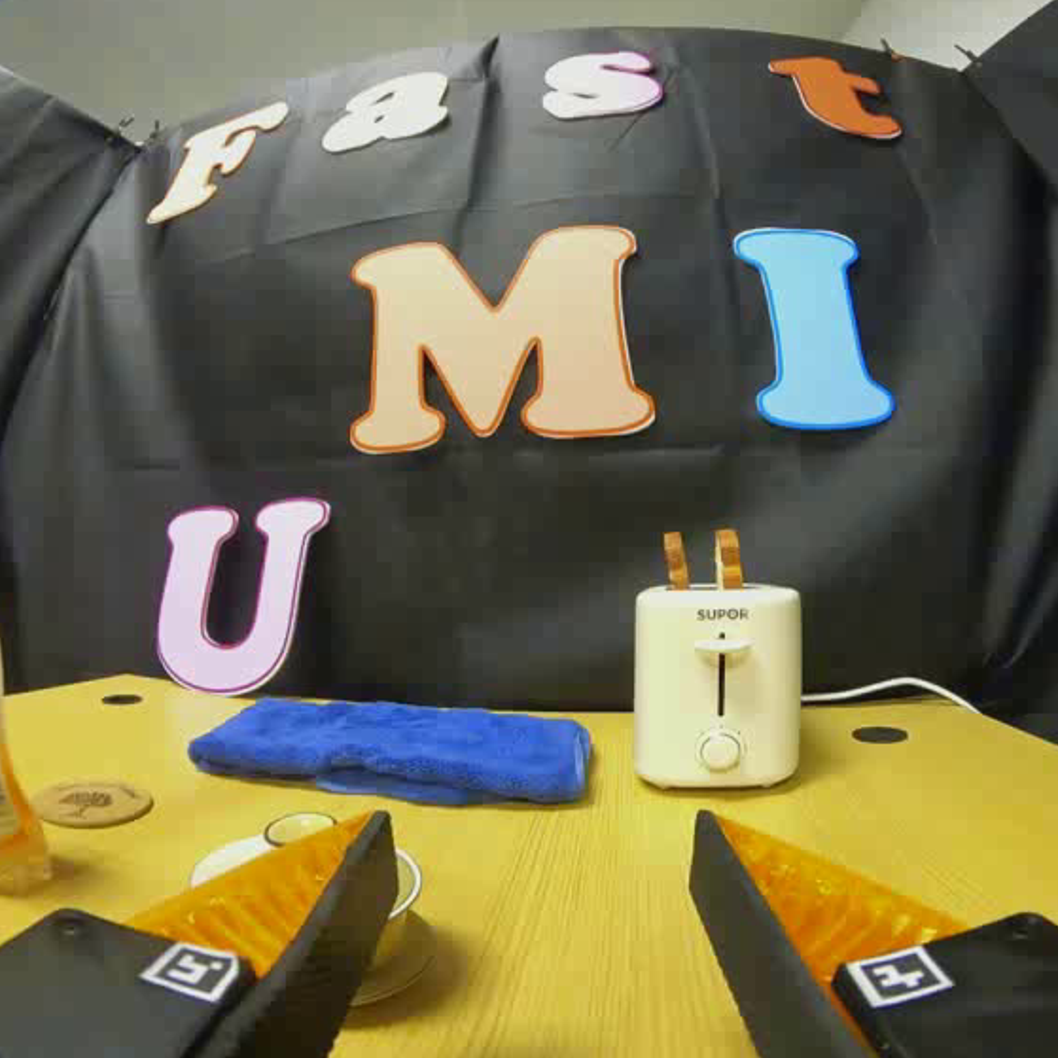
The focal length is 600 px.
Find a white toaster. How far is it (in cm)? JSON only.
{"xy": [716, 678], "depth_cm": 41.8}
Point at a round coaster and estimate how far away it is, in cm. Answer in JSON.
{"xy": [91, 803], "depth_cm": 30.8}
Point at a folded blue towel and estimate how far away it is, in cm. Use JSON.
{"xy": [396, 750], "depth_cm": 43.0}
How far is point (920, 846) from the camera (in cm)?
28.4
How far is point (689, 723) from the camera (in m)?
0.424
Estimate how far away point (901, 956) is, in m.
0.063
